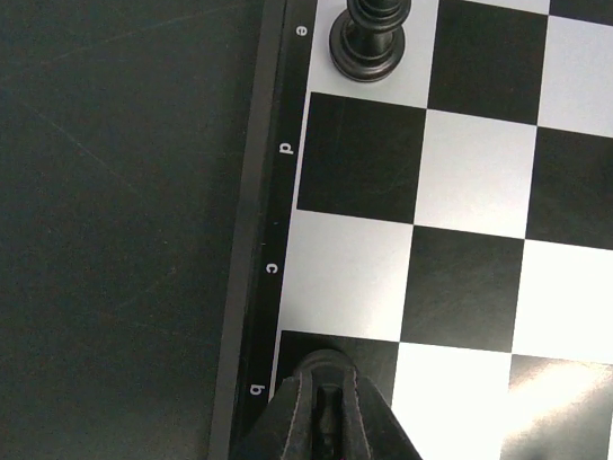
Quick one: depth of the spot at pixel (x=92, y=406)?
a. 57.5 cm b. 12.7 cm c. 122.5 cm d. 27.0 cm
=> b.
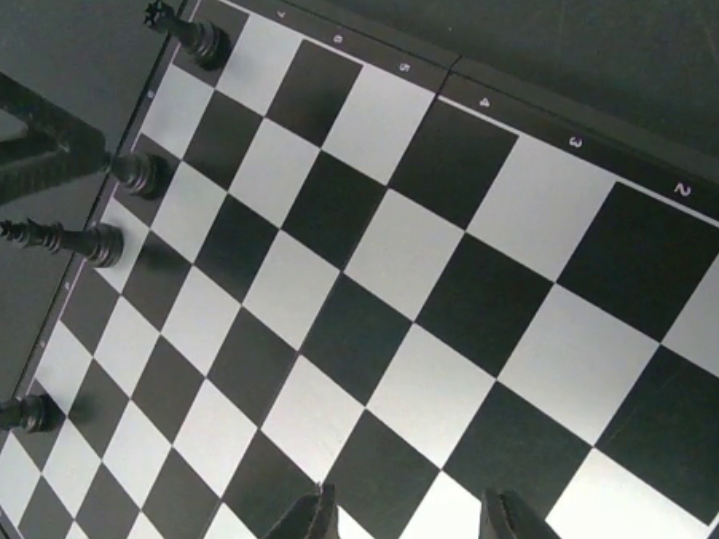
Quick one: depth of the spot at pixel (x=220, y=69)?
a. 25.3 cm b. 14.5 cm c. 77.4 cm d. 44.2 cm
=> a.
